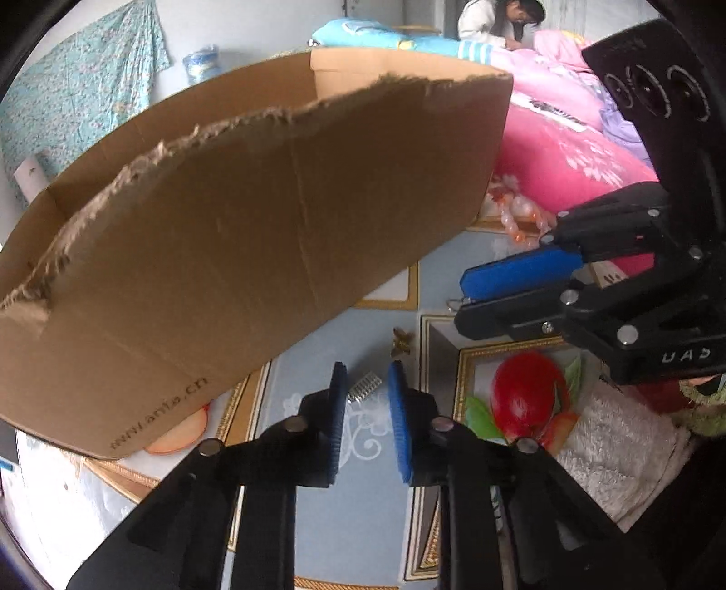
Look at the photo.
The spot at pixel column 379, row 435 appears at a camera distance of 114 millimetres.
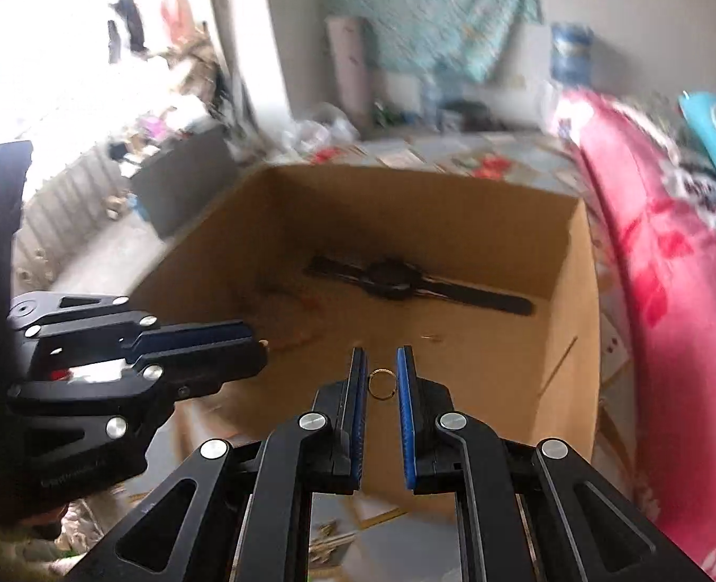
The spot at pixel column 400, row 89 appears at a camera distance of 1824 millimetres.
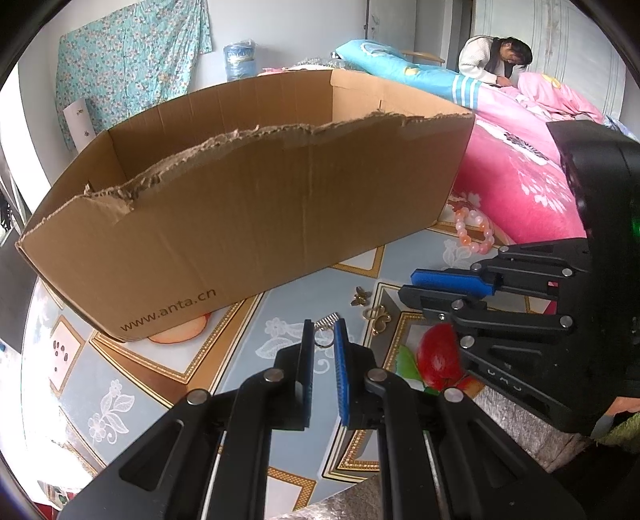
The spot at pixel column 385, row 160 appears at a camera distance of 126 millimetres.
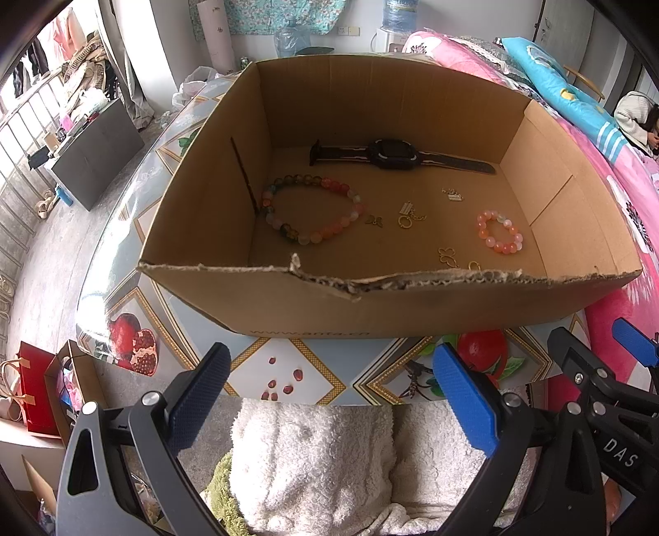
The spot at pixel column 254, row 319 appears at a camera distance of 125 millimetres.
